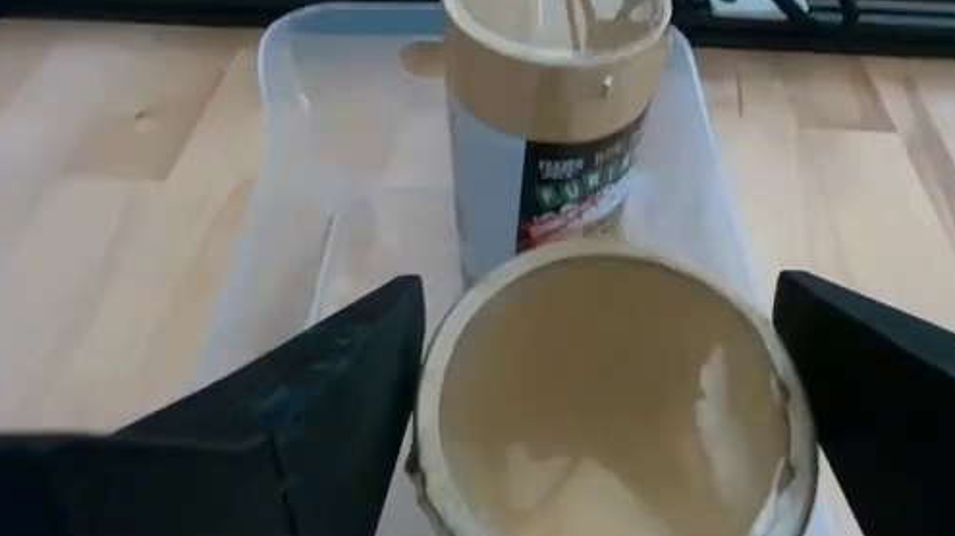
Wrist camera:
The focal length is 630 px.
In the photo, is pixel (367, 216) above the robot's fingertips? Yes.
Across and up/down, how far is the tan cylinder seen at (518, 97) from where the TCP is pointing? Move 1.5 cm left and 2.5 cm up.
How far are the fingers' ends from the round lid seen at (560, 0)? About 10.0 cm straight-line.
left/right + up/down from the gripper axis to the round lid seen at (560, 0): Shift 0.4 cm left and 4.7 cm up.
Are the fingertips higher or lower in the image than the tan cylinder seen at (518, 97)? The fingertips are lower in the image.
